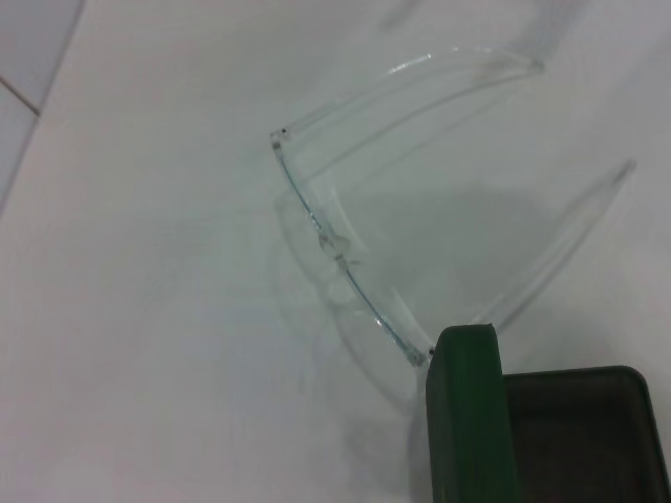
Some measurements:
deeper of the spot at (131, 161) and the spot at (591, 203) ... the spot at (131, 161)
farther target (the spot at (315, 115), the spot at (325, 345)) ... the spot at (315, 115)
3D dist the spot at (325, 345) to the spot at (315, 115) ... 14 centimeters
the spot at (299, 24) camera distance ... 42 centimeters
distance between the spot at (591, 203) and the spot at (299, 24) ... 22 centimeters
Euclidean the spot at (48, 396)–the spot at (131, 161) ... 15 centimeters
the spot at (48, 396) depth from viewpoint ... 35 centimeters
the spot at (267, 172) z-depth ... 37 centimeters
